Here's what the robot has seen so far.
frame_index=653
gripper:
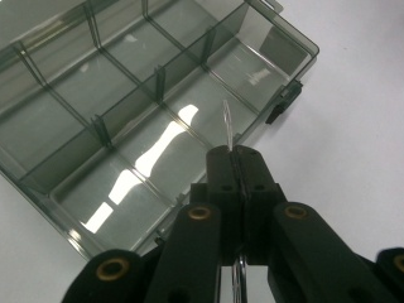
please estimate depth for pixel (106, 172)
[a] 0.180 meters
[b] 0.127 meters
a

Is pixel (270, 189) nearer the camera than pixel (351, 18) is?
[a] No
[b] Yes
b

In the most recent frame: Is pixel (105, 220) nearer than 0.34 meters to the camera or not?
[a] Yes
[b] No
a

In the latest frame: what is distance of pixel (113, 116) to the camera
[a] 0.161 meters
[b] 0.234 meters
a

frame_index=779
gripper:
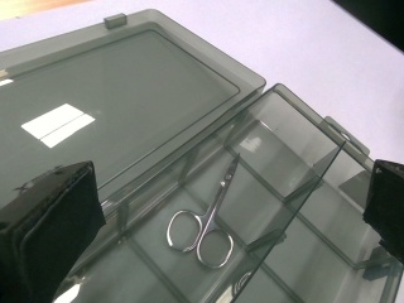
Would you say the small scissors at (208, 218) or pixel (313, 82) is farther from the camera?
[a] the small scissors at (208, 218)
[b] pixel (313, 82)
b

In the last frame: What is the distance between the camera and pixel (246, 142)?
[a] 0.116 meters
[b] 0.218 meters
b

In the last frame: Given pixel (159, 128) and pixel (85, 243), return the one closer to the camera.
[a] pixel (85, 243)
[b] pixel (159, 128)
a

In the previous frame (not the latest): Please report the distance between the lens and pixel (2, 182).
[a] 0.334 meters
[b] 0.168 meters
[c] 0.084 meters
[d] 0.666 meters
b

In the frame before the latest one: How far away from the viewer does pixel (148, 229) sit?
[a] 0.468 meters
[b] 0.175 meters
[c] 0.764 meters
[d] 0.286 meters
b

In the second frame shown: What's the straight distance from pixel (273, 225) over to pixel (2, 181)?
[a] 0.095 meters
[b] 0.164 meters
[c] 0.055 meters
b

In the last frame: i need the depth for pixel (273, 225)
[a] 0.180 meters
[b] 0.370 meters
a

